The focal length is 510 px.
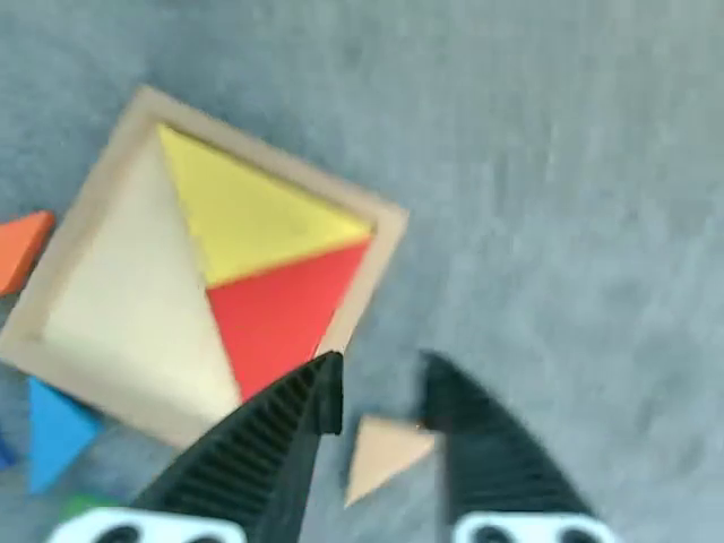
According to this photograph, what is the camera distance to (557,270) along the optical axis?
0.213m

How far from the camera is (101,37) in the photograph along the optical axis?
0.219m

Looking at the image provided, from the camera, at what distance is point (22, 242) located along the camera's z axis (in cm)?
19.9

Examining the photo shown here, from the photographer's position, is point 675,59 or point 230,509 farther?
point 675,59

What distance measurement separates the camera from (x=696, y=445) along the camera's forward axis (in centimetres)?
20.6

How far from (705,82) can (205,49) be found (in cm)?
21.8

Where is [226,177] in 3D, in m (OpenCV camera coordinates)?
(-0.059, -0.038, 0.205)

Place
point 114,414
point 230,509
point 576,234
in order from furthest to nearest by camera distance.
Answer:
point 576,234 → point 114,414 → point 230,509

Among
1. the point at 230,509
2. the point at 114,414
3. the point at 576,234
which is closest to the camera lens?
the point at 230,509

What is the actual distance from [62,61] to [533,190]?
207mm

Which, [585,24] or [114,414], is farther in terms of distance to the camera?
[585,24]

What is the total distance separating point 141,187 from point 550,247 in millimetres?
170

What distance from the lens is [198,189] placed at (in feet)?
0.670

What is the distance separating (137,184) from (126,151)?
14 millimetres

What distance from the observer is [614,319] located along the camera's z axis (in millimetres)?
211

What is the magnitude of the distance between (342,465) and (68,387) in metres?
0.108

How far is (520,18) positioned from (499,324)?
134 mm

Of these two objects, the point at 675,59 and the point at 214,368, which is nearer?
the point at 214,368

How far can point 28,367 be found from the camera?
19.4 centimetres

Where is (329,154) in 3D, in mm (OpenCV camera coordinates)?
(-19, -50, 216)

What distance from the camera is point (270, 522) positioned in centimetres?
7.9

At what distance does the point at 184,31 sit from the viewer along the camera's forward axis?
220 mm

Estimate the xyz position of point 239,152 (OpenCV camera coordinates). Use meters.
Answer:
(-0.055, -0.048, 0.206)
